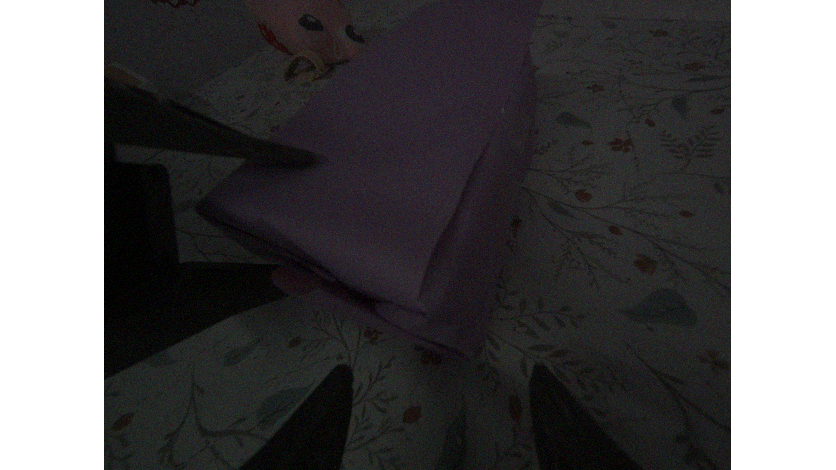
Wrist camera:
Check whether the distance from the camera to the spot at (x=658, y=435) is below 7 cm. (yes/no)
No.
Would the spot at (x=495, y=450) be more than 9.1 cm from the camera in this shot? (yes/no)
Yes.
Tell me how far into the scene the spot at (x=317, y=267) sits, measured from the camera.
11.4 cm.
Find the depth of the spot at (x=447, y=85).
14.1 cm.
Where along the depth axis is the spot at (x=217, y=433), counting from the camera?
15.2 cm.
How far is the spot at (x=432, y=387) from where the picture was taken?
13.6 cm.
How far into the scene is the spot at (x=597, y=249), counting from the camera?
15.3 cm.
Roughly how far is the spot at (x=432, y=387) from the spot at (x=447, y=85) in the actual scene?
14.9 cm.
